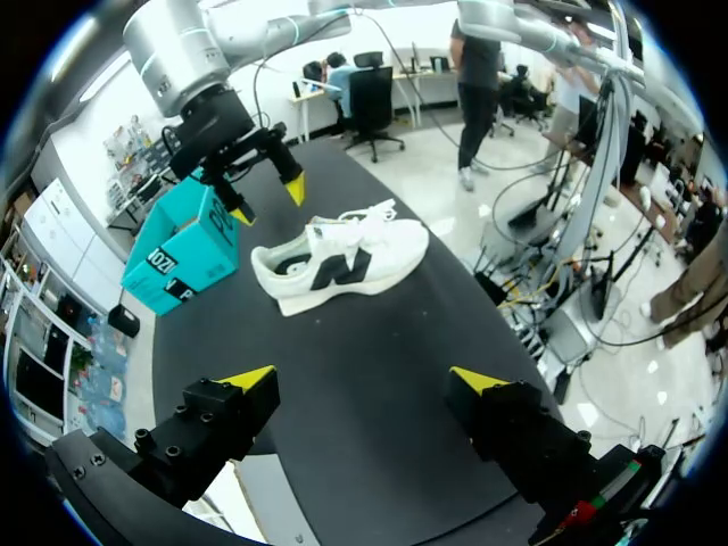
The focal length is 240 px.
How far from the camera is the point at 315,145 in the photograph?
85.0 centimetres

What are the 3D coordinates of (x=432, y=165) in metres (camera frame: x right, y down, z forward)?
(0.636, -1.057, 1.996)

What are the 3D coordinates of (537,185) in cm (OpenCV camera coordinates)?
(158.3, -85.2, 165.8)

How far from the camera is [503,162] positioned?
192.8 centimetres

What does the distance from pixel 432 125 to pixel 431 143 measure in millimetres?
679

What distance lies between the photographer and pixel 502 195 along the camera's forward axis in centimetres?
162.4

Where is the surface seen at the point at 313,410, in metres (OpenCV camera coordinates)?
(-0.072, 0.186, 0.300)

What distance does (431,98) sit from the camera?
287.4cm

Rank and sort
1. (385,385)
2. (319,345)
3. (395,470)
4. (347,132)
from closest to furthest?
(395,470), (385,385), (319,345), (347,132)

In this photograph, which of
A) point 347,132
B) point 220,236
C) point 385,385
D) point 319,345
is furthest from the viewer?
point 347,132

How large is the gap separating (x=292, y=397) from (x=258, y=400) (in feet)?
0.897

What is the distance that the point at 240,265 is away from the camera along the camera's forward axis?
498 mm

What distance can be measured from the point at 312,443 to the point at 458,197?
1.828 metres

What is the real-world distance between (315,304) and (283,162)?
23.5 cm

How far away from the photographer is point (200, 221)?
14.73 inches

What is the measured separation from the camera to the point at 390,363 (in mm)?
325

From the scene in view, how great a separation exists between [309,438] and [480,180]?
7.008 feet

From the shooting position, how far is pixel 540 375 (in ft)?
0.862

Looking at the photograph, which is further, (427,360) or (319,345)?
(319,345)

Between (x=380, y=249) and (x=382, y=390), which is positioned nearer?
(x=382, y=390)

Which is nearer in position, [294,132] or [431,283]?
[431,283]

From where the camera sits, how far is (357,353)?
0.342 metres

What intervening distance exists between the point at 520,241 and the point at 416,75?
2568 millimetres
